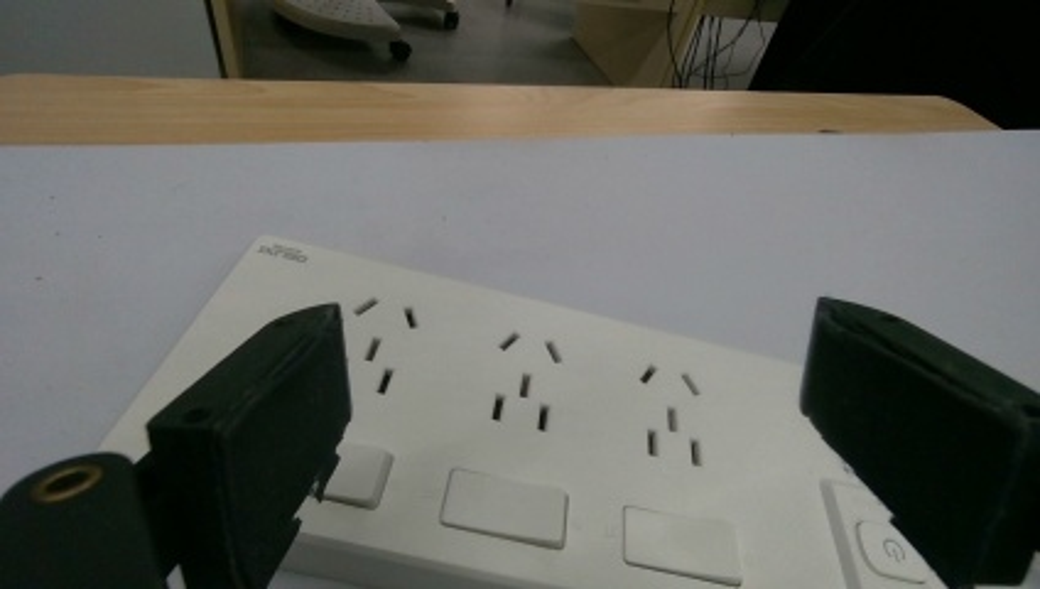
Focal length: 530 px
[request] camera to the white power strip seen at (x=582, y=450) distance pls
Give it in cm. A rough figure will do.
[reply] I'd estimate 14 cm.
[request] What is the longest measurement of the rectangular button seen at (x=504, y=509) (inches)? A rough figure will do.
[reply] My estimate is 1 in.
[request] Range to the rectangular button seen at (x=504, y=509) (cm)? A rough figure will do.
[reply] Around 13 cm.
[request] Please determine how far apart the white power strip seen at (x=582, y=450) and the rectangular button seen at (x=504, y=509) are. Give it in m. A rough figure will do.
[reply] My estimate is 0.03 m.
